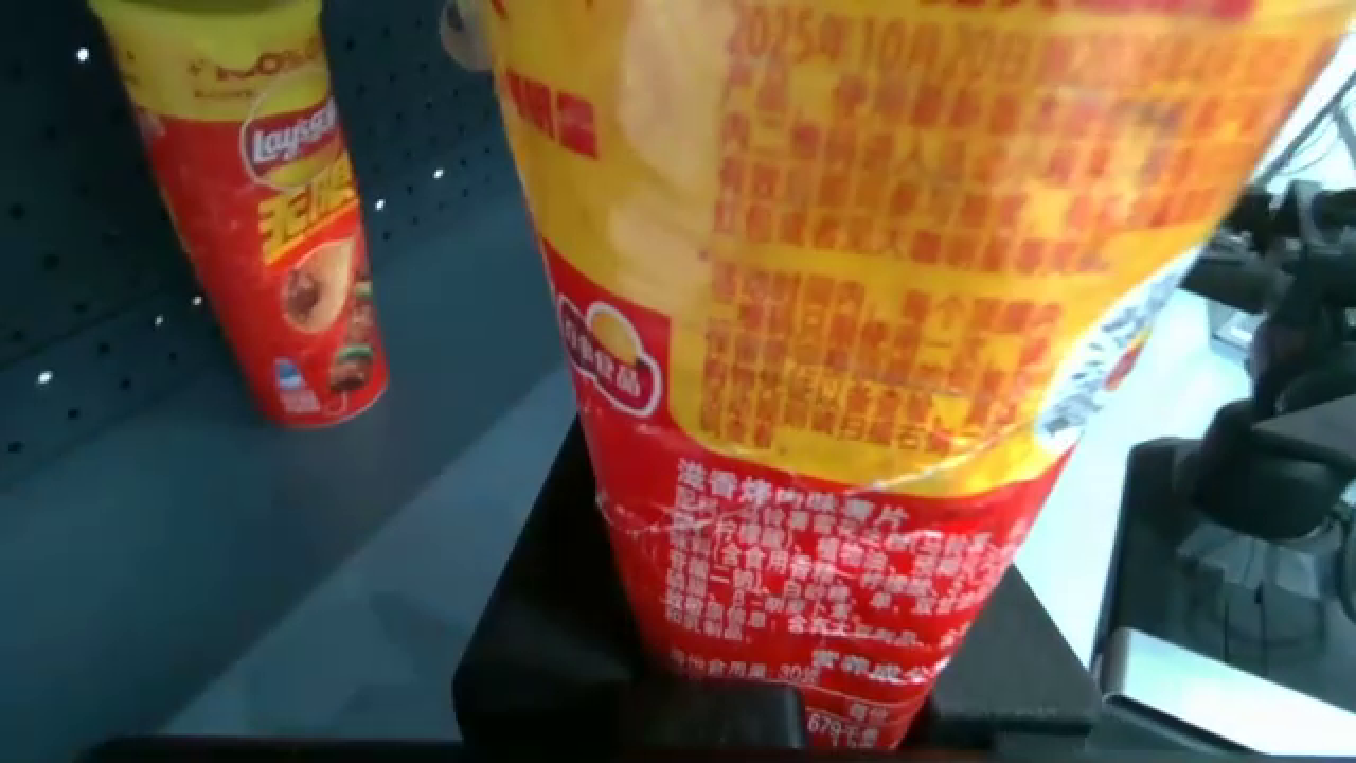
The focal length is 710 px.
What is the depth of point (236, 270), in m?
0.29
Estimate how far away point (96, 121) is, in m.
0.29
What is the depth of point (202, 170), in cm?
26.4
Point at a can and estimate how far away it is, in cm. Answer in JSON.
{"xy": [223, 66], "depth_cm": 23.9}
